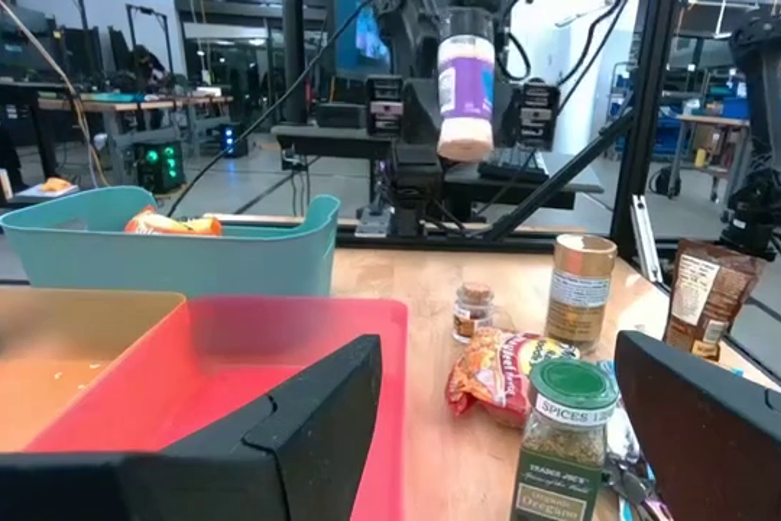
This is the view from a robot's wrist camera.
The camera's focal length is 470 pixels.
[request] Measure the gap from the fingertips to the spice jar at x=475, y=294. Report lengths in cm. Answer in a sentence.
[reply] From the end effector fingertips to the spice jar at x=475, y=294 it is 38.0cm.
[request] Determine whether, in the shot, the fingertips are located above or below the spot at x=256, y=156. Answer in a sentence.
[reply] In the shot, the fingertips are below the spot at x=256, y=156.
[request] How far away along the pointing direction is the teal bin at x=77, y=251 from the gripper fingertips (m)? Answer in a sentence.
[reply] The teal bin at x=77, y=251 lies ahead of the gripper tips, along the gripper axis, by 0.257m.
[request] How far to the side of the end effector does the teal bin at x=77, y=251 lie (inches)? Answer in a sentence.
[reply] The off-center distance of the teal bin at x=77, y=251 from the gripper centerline is 12.3in left.
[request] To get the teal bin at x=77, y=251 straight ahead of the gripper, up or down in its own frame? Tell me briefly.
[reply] It's down in the gripper's frame.
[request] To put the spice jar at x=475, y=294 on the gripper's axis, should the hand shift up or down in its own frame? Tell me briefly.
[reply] It's down in the gripper's frame.
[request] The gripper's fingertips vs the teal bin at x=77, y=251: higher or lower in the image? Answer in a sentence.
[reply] In the image, the gripper's fingertips appear lower than the teal bin at x=77, y=251.
